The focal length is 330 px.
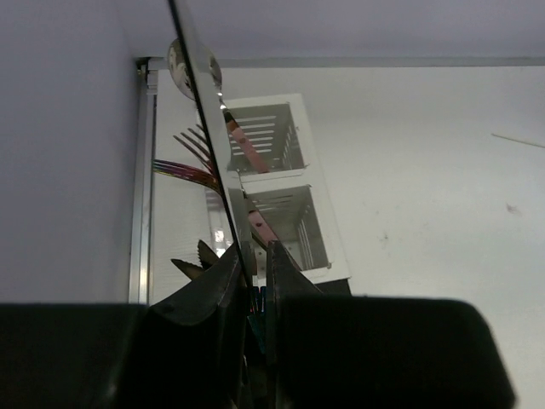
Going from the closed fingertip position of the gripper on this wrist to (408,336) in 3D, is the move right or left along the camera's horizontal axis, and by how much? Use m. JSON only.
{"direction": "right", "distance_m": 0.019}

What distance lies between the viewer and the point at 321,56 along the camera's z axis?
0.539 metres

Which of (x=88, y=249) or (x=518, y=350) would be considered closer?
(x=88, y=249)

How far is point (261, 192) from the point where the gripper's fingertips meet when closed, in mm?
145

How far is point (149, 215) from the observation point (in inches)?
16.54

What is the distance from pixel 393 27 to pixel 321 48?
0.114m

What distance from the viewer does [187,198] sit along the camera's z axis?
423 millimetres

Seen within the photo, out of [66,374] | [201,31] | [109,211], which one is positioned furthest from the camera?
[201,31]

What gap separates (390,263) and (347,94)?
264mm

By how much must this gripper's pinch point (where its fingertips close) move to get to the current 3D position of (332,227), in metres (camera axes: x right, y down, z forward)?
(0.059, -0.002, 0.133)

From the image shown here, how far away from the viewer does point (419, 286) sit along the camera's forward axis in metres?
0.403

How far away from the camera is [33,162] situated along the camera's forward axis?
22.9cm

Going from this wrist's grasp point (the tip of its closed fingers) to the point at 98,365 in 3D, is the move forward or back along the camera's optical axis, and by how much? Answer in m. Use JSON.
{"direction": "back", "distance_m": 0.116}

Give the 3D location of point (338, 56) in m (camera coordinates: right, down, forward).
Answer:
(0.114, -0.250, 0.541)

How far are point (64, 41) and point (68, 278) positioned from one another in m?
0.202

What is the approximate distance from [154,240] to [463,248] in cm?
39.1

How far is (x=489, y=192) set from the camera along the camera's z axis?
46.2 cm

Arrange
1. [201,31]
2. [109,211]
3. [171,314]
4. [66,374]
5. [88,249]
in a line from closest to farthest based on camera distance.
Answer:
[66,374] → [171,314] → [88,249] → [109,211] → [201,31]

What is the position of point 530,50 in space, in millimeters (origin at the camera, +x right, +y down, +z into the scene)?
(459, -279, 577)

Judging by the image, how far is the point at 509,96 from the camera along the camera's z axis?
0.534 metres

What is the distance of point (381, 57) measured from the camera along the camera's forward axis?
546 mm

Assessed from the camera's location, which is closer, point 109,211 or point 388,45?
point 109,211

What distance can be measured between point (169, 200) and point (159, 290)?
0.111 meters

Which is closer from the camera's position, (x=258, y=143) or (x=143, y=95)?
(x=258, y=143)

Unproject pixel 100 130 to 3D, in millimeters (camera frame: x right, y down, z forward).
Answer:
(-181, -85, 356)

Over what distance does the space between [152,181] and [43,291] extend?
9.02 inches

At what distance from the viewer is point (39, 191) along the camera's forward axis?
0.234 metres
